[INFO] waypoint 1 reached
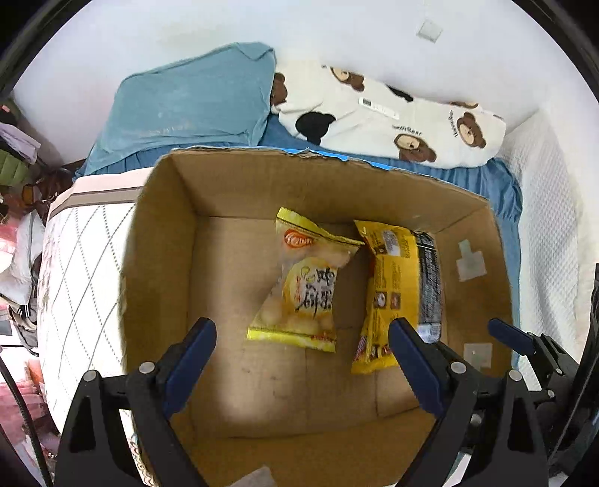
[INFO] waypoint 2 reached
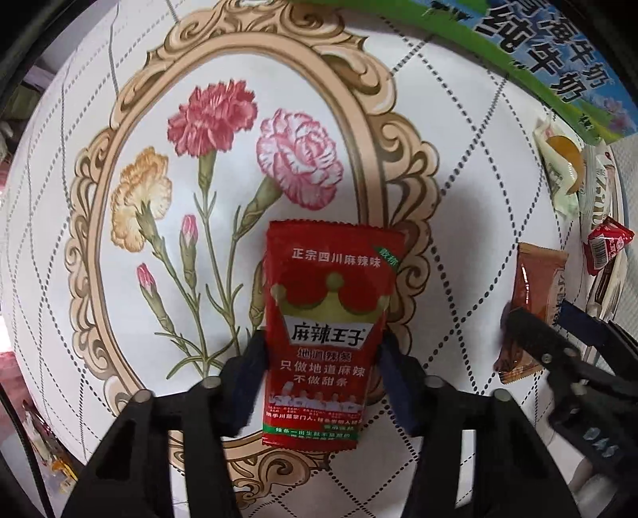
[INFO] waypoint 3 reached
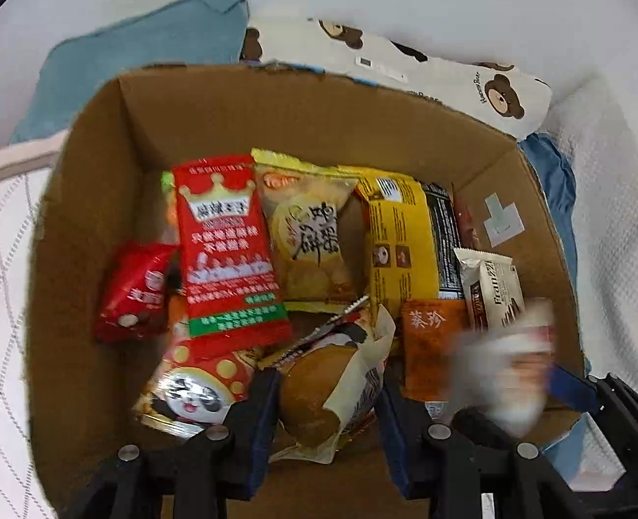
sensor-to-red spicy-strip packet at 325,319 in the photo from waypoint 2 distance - 104mm
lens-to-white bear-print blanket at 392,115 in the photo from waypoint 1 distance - 686mm
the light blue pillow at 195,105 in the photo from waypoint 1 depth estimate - 611mm
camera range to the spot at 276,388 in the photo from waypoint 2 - 108mm
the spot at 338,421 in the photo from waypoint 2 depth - 110mm
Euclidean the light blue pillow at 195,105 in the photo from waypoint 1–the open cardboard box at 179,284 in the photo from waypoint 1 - 722mm
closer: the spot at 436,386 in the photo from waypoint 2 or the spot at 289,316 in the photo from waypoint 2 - The spot at 436,386 in the photo from waypoint 2
